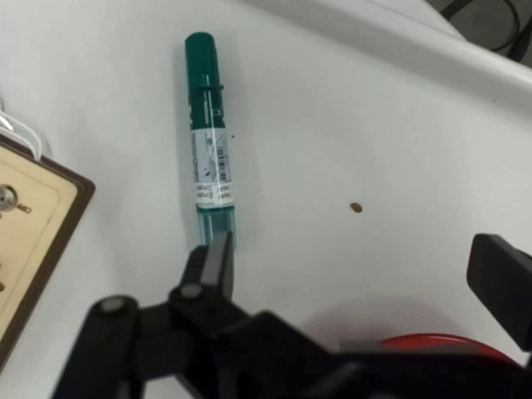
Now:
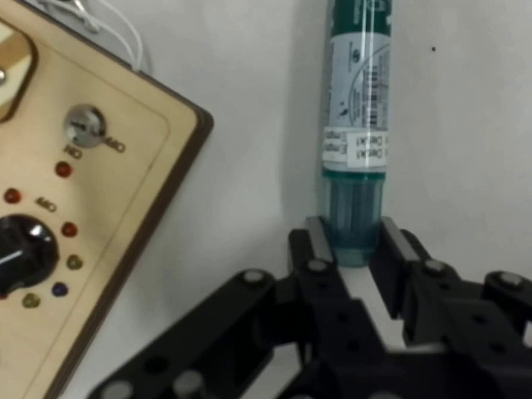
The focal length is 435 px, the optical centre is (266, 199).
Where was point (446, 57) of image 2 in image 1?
[241, 142]
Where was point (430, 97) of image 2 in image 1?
[234, 166]
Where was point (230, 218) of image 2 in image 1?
[110, 251]
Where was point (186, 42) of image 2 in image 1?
[74, 137]
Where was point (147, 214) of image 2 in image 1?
[48, 252]
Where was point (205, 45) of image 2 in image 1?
[87, 139]
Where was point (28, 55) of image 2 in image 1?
out of view
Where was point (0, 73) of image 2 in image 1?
out of view
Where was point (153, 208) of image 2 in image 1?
[52, 248]
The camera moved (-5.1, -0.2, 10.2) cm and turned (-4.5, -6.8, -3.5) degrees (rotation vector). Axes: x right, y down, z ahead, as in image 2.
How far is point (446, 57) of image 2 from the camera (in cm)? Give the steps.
In image 1: (241, 142)
Lens distortion: small
Corrected for the turn = (241, 142) rotated by (4.5, 6.8, 3.5) degrees = (297, 107)
Disparity in x = 297 - 446 = -149 px
Pixels from centre = 297 - 266 = 31 px
Depth = (focal length · move right - pixels from centre · move ahead) / disparity = (435 · (-5.1) - 31 · 10.2) / (-149) = (-2218.5 - 316.2) / (-149) = -2534.7 / (-149) = 17.0 cm
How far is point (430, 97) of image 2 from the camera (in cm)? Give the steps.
In image 1: (234, 166)
Lens distortion: small
Corrected for the turn = (234, 166) rotated by (4.5, 6.8, 3.5) degrees = (289, 131)
Disparity in x = 289 - 430 = -141 px
Pixels from centre = 289 - 266 = 23 px
Depth = (focal length · move right - pixels from centre · move ahead) / disparity = (435 · (-5.1) - 23 · 10.2) / (-141) = (-2218.5 - 234.6) / (-141) = -2453.1 / (-141) = 17.4 cm
